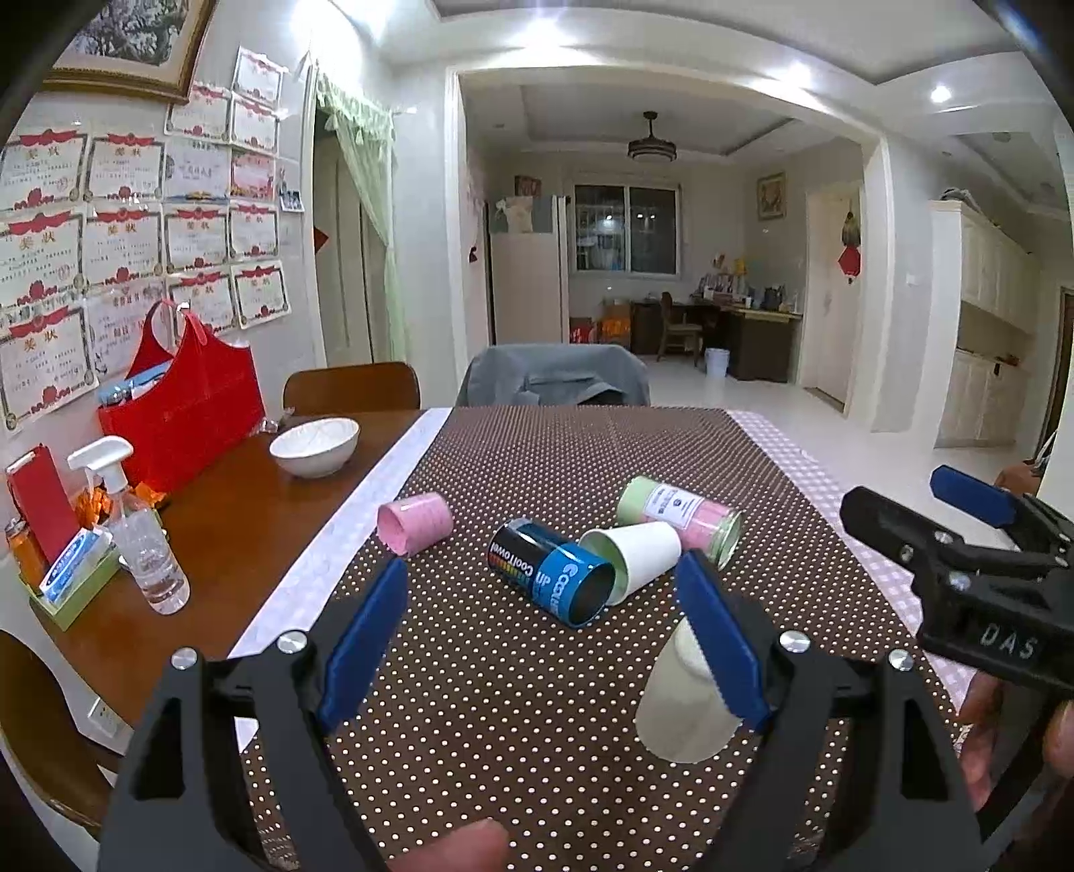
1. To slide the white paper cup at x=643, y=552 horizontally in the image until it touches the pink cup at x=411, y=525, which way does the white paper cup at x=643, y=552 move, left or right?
left
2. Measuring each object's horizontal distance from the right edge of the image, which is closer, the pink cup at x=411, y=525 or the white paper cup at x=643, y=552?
the white paper cup
